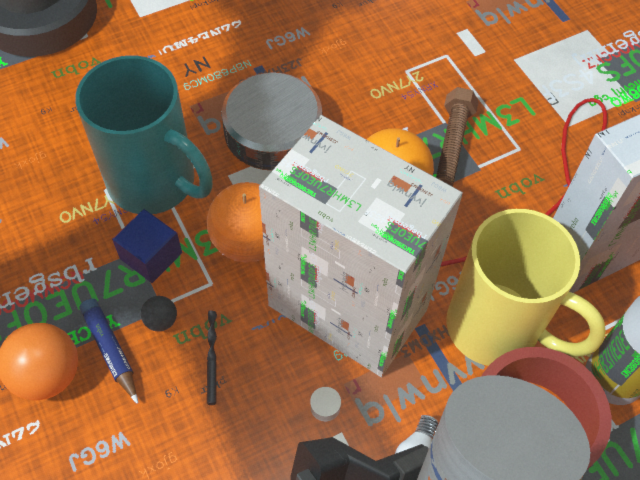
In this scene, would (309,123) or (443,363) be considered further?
(309,123)

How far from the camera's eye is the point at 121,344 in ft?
2.052

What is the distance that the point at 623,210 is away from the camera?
1.786 feet

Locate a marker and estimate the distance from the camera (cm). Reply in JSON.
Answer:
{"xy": [109, 346], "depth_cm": 60.9}

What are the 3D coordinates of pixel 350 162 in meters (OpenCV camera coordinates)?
(0.019, -0.048, 0.507)

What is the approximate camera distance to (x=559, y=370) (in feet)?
1.911

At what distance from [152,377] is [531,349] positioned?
27.5 cm

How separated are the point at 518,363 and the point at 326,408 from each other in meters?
0.139

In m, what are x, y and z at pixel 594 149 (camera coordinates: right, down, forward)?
(0.174, -0.057, 0.525)

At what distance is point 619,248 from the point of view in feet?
2.013

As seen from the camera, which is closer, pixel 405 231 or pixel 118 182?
pixel 405 231

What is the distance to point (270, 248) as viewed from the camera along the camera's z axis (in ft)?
1.829

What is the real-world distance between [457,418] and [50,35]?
59.5 centimetres

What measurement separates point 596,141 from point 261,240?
0.816ft

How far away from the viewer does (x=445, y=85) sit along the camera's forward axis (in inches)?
29.84

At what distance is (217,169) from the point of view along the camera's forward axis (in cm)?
70.7

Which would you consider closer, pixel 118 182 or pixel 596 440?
pixel 596 440

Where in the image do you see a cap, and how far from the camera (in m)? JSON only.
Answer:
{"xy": [325, 404], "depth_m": 0.593}

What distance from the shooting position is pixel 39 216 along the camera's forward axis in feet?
2.232
